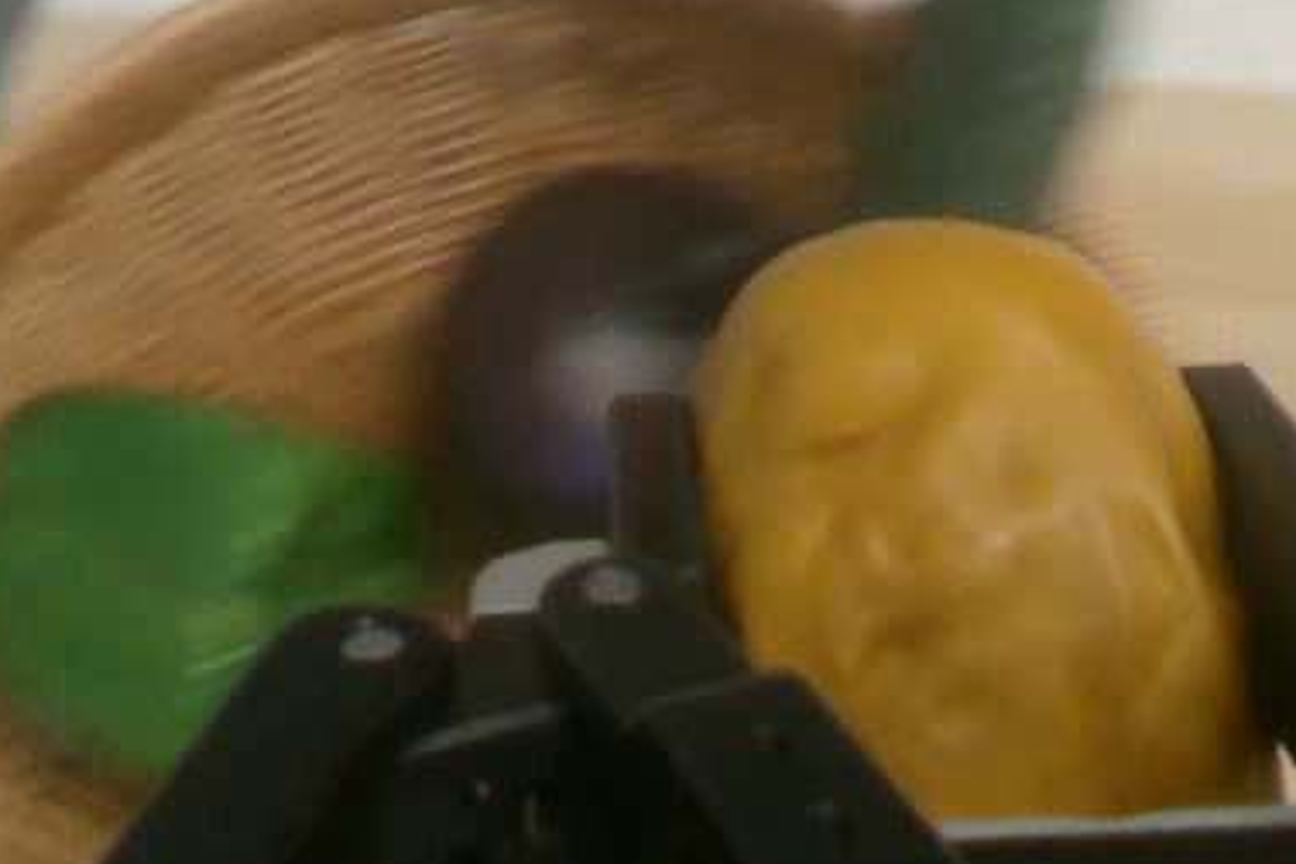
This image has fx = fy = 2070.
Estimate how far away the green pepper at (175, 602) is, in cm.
36.4
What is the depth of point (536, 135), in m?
0.41
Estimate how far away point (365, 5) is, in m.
0.41
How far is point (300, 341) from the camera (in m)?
0.42
